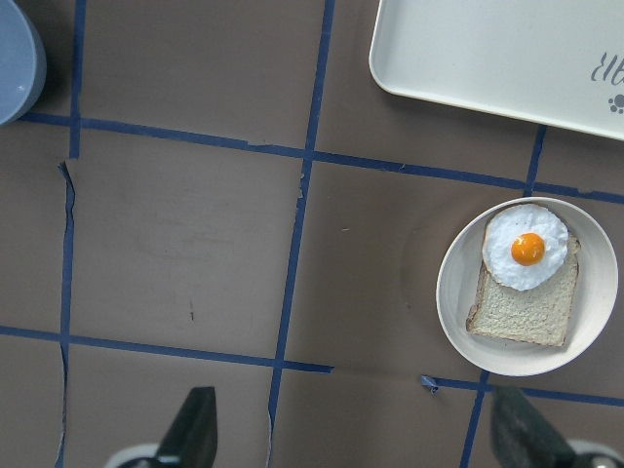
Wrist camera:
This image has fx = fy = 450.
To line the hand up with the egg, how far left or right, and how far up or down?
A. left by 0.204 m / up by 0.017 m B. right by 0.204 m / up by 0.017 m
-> B. right by 0.204 m / up by 0.017 m
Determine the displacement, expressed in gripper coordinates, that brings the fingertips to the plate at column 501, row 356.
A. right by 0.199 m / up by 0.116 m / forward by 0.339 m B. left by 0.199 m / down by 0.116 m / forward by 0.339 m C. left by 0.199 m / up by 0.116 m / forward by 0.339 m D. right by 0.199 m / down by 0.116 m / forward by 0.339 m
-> D. right by 0.199 m / down by 0.116 m / forward by 0.339 m
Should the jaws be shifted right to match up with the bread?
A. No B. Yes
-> B. Yes
